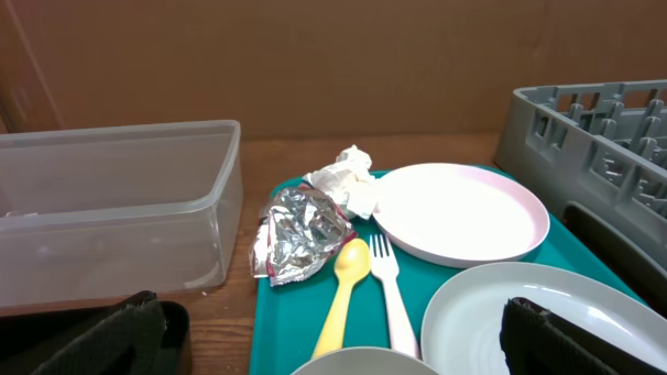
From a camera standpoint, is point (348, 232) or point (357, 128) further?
point (357, 128)

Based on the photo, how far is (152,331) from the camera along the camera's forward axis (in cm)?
9.0

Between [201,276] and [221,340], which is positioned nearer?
[221,340]

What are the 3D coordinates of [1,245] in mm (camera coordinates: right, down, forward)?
(-245, 43, 263)

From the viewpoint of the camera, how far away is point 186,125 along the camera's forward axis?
1.323ft

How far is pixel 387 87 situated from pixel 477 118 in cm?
16.6

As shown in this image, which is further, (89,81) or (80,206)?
(89,81)

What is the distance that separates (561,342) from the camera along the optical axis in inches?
2.83

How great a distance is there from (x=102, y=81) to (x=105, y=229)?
419 millimetres

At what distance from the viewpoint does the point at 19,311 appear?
30.4 cm

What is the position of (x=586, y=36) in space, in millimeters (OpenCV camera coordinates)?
(392, -234, 545)

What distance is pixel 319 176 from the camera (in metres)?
0.386

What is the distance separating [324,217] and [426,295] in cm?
11.1

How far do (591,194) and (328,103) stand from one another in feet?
1.273

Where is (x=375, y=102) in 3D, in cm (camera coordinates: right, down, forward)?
(7.1, -14.1, 59.3)

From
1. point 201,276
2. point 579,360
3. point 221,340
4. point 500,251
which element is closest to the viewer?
point 579,360

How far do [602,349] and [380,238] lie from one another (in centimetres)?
30.0

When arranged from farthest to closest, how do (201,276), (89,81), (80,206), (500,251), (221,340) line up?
1. (89,81)
2. (80,206)
3. (500,251)
4. (201,276)
5. (221,340)

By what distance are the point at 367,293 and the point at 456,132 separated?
1.337 feet

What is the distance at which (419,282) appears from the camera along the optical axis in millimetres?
319

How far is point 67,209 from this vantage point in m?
0.438

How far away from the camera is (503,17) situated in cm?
52.8

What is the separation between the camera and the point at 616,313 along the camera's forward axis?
27.3 cm
